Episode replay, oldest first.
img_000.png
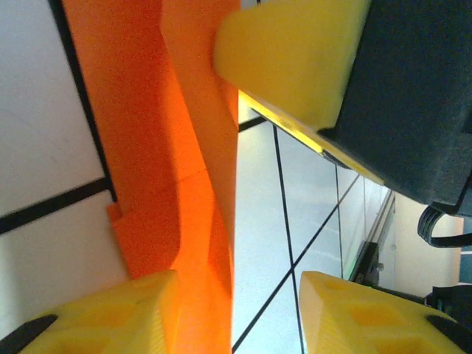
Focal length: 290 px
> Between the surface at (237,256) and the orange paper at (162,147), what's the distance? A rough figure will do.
68mm.
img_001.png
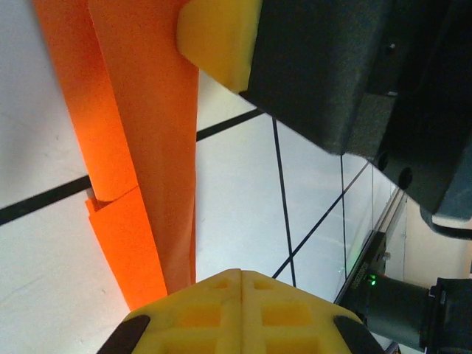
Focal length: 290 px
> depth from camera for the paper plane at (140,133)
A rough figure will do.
95mm.
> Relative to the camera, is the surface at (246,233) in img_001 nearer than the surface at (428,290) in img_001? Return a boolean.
True
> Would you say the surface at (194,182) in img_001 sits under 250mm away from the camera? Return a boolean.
True
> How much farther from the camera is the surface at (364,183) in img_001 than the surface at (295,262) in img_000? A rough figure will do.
121mm.
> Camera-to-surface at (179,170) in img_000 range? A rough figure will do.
104mm.
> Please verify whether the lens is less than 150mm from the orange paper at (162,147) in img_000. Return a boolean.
True
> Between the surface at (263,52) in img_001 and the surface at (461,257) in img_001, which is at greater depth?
The surface at (461,257) in img_001.
